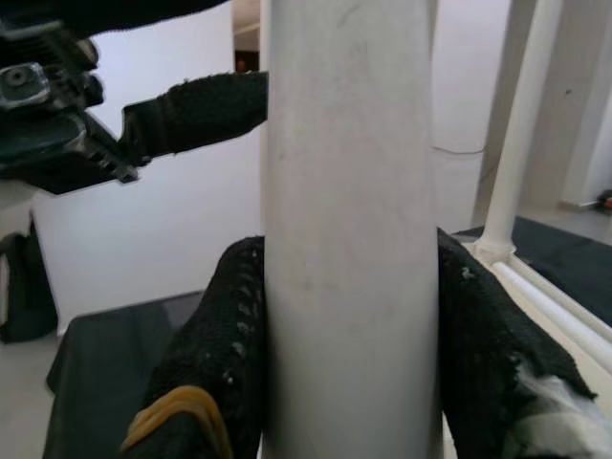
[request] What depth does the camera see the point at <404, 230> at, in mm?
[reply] 64 millimetres
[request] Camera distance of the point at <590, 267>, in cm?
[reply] 57.0 centimetres
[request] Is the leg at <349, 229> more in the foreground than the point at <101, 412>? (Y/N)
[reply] Y
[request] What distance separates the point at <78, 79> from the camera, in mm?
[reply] 108 millimetres
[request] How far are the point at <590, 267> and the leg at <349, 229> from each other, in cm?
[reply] 65.8 centimetres
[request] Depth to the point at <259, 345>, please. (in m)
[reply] 0.067 metres
